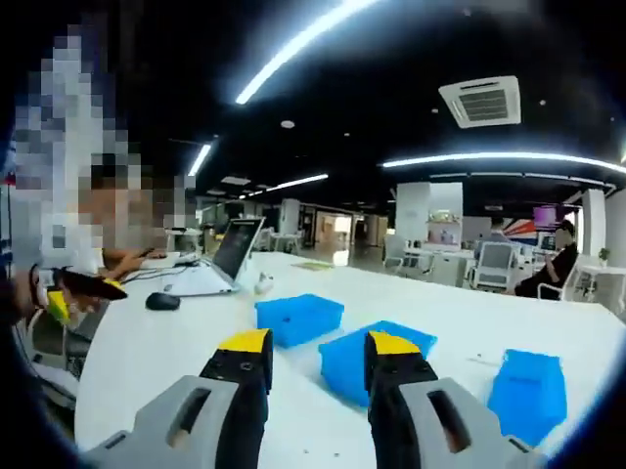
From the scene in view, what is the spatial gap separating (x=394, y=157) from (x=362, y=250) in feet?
6.805

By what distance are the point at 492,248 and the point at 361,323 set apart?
2.294 meters

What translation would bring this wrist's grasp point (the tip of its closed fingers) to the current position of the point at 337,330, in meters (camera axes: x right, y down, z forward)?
(0.030, 0.155, 0.293)

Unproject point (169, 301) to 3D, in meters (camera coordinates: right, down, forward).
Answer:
(-0.370, 0.162, 0.391)

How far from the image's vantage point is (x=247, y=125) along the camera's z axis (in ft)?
9.668

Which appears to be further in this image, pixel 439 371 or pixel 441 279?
pixel 441 279

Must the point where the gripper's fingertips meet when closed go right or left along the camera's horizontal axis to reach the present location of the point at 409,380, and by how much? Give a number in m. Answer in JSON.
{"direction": "right", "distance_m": 0.023}

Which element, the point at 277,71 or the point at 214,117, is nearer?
the point at 277,71

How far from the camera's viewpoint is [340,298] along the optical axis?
0.651 m

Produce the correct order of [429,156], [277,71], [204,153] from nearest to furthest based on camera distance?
[277,71] < [429,156] < [204,153]

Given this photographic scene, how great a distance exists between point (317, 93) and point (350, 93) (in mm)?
414

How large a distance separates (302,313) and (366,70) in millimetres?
2288

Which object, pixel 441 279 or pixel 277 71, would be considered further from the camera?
pixel 441 279

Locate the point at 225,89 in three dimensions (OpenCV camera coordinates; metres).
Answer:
(-1.193, -1.869, 1.924)

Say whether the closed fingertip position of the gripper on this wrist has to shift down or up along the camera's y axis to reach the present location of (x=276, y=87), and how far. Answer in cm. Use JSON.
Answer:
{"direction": "up", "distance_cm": 189.4}

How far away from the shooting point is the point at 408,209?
4.337m

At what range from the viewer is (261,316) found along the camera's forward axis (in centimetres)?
38.5

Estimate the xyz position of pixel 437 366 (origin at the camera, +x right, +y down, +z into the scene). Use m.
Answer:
(0.204, 0.226, 0.257)

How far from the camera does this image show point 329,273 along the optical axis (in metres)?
1.040

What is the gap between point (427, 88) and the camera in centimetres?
160.5

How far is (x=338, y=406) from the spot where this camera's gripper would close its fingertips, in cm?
17.3

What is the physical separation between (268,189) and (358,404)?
5.088m

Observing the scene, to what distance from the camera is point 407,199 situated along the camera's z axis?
4.374 m

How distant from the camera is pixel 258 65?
5.190ft

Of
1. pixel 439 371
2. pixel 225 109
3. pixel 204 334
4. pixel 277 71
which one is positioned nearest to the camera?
pixel 439 371

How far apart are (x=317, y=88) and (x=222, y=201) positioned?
12.786 ft

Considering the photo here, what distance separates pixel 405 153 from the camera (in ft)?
11.140
